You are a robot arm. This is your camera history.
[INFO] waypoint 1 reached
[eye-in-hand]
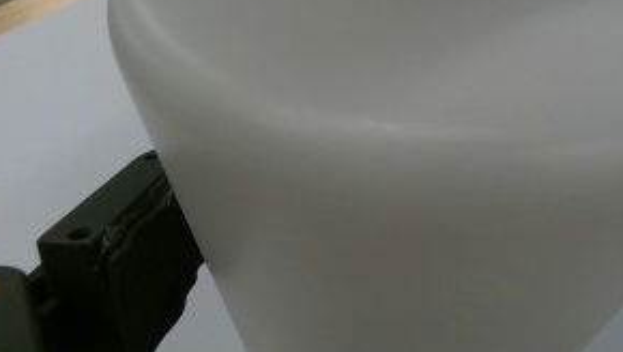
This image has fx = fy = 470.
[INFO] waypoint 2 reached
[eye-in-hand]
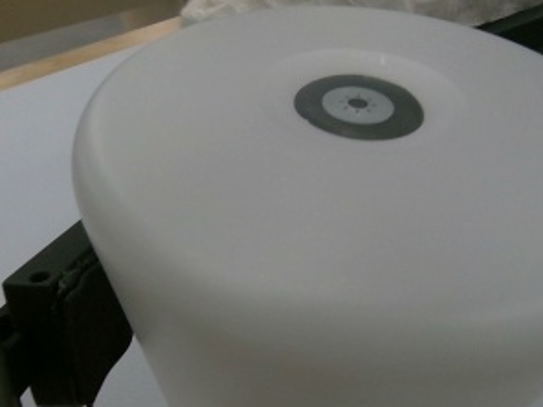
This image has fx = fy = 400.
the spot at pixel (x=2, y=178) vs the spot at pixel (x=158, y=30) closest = spot at pixel (x=2, y=178)
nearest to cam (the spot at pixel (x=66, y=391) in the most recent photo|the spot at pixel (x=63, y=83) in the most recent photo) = spot at pixel (x=66, y=391) in the most recent photo
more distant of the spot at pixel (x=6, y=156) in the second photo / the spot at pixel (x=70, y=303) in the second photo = spot at pixel (x=6, y=156) in the second photo
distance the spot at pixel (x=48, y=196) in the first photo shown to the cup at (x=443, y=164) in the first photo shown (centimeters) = 23.8
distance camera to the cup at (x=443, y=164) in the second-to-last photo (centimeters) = 4.3
